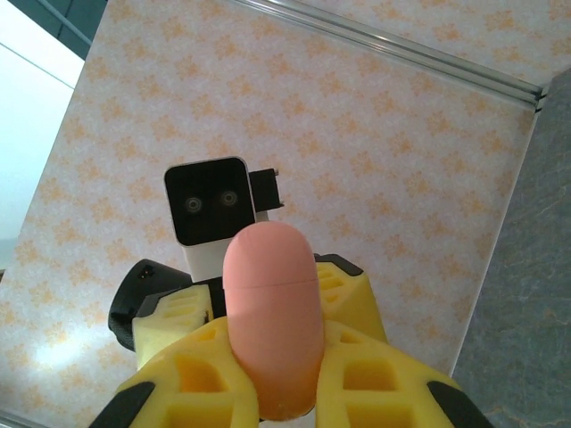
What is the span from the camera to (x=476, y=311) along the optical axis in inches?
25.29

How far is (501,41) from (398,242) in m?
0.427

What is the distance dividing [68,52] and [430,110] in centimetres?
231.7

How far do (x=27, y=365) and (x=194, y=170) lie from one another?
33.21 inches

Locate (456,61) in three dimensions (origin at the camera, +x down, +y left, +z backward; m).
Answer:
(-0.316, -0.354, -0.731)

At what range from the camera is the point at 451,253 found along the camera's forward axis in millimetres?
744

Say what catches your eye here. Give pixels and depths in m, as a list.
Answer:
- pink case (270, 312): 0.070 m

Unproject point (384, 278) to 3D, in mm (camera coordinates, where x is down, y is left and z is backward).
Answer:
(144, -202, -742)

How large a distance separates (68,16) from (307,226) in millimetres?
2568

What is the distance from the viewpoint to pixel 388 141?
2.473 ft

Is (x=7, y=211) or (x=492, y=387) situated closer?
(x=492, y=387)

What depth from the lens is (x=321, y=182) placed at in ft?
2.463

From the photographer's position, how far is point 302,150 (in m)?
0.753

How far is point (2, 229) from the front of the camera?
6.138 feet

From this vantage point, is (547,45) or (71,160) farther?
(71,160)

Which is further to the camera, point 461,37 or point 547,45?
point 461,37

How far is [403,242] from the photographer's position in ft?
2.446

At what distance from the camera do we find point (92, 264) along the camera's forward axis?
2.445ft
